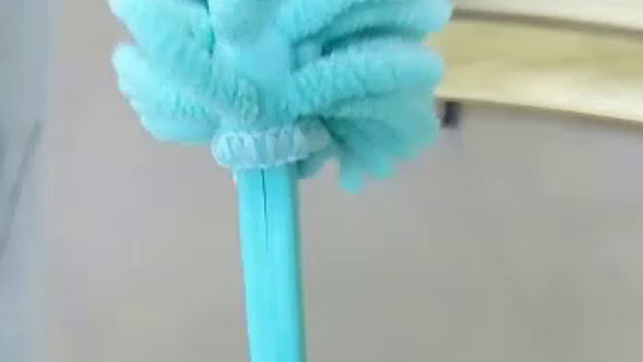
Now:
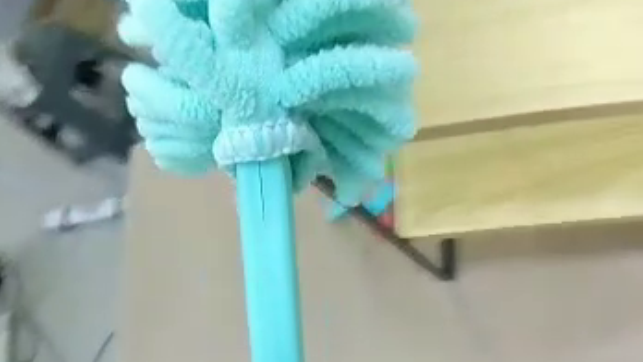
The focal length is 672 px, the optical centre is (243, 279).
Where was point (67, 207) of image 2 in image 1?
out of view
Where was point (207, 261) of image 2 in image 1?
hidden
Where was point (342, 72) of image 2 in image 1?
moved
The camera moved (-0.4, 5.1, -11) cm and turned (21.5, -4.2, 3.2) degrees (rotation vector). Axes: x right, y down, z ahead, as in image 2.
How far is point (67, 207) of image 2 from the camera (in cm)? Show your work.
Same point in image 1: out of view, so can't triangulate
Estimated depth: about 213.2 cm
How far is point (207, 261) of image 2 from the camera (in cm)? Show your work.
Same point in image 1: hidden, so can't triangulate
Estimated depth: about 74.4 cm
